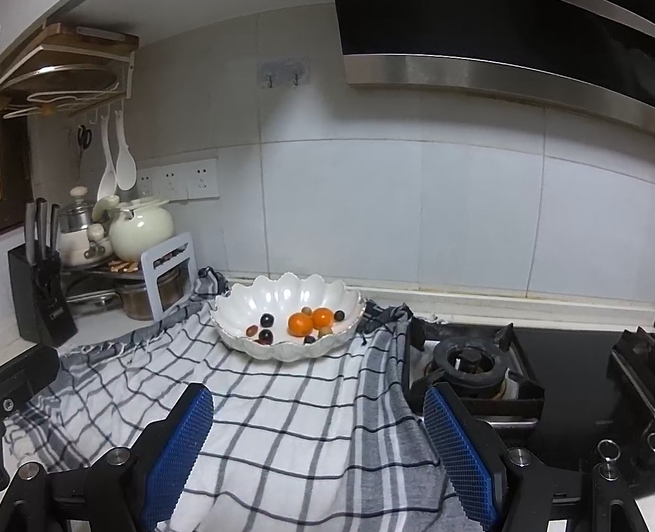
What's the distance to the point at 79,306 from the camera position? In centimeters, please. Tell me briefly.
About 77.0 centimeters from the camera.
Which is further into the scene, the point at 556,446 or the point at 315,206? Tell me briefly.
The point at 315,206 is farther.
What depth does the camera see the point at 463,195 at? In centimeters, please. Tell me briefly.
The point at 463,195 sits about 64.5 centimeters away.
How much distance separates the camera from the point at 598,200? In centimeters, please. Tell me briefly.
56.9 centimeters from the camera.
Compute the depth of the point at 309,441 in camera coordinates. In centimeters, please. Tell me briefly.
Roughly 39.4 centimeters from the viewpoint.
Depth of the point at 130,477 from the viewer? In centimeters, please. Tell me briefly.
Around 6.2 centimeters.
